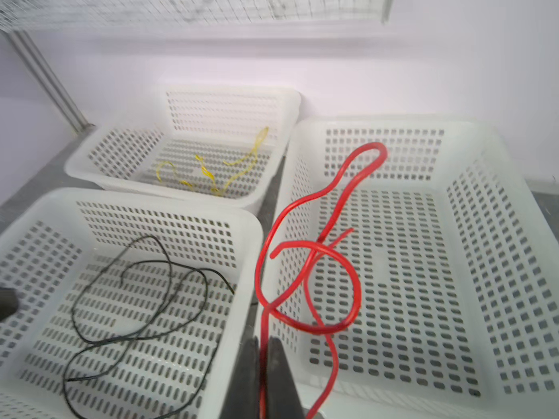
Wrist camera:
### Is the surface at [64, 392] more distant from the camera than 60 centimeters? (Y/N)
N

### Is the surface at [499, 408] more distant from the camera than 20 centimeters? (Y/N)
Y

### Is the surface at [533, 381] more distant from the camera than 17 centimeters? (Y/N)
Y

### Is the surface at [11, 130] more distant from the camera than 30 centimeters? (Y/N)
Y

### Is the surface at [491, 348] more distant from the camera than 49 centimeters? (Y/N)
N

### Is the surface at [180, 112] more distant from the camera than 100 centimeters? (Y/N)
N

